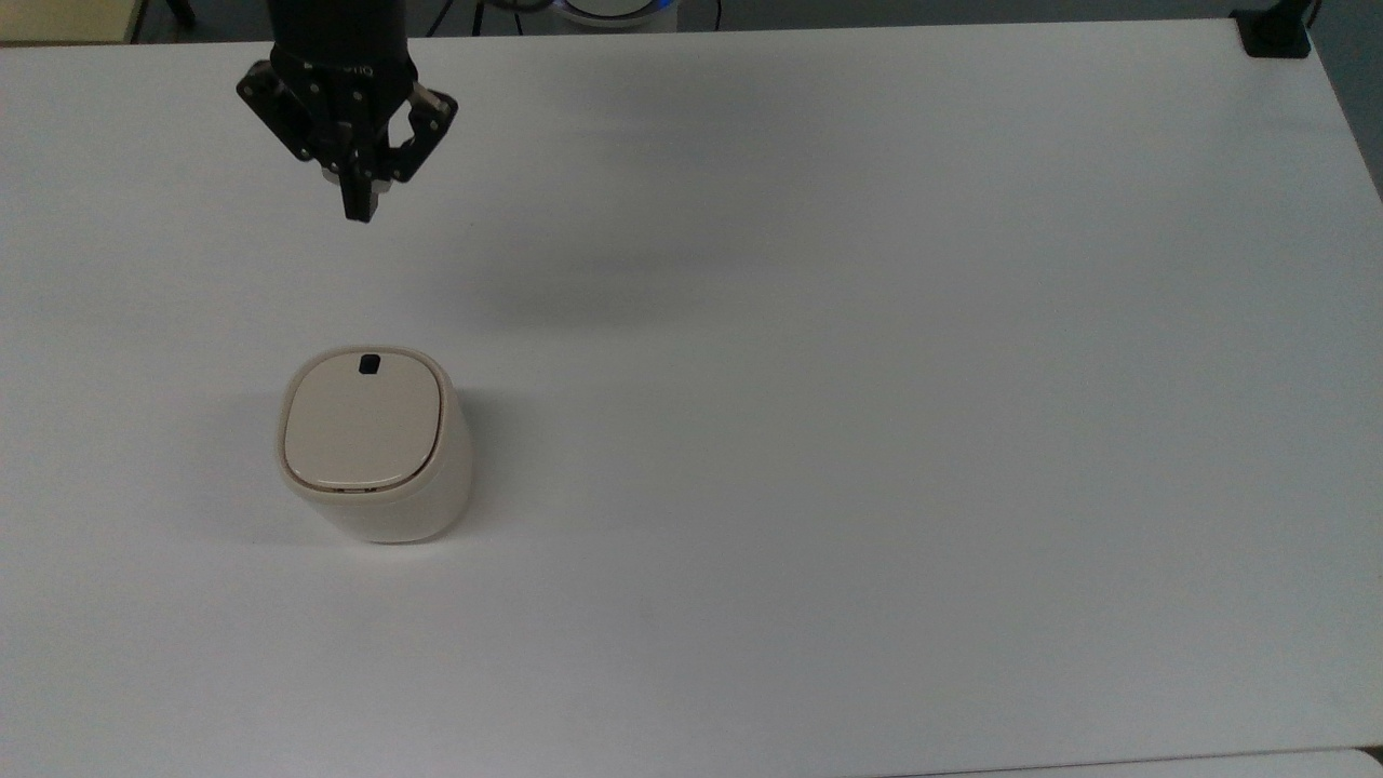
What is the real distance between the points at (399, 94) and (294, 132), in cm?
7.8
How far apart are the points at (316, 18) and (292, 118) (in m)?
0.117
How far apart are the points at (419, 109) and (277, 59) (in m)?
0.082
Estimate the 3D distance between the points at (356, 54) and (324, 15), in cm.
2.6
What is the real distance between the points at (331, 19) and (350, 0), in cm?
1.5
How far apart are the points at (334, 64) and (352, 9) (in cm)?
3.4
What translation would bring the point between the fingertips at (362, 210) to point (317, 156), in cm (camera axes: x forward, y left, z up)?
-3.8, 1.6, 2.7
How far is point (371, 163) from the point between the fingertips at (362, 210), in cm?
5.3
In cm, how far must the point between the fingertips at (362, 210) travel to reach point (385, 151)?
5.5
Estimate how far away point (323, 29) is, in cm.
51.3
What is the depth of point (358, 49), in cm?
52.5
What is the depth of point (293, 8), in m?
0.506
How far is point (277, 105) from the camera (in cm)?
58.4
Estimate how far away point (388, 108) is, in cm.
57.5
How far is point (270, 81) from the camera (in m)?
0.576
